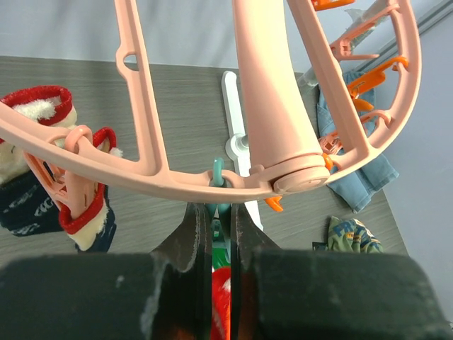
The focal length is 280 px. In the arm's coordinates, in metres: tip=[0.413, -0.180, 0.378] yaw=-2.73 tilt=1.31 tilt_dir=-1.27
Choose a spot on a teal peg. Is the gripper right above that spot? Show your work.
Teal peg: pixel (218, 177)
Where the gripper would land: (221, 205)
Gap right in the picture ≈ -0.012 m
Gap up in the picture ≈ 0.004 m
Picture right, in the arm's axes = (cos(yaw), sin(yaw)) = (cos(-2.73), sin(-2.73)) = (-0.916, -0.400)
Picture up, in the arm's axes = (-sin(yaw), cos(yaw)) = (0.400, -0.916)
Move = gap right × picture right + gap up × picture up = -0.012 × (-0.916, -0.400) + 0.004 × (0.400, -0.916) = (0.013, 0.001) m
Goal = tip + move = (0.413, -0.180) + (0.013, 0.001) = (0.426, -0.179) m
Distance to move = √(0.013² + 0.001²) = 0.013 m
Lined up (within 0.02 m)? 0.013 < 0.02, so yes
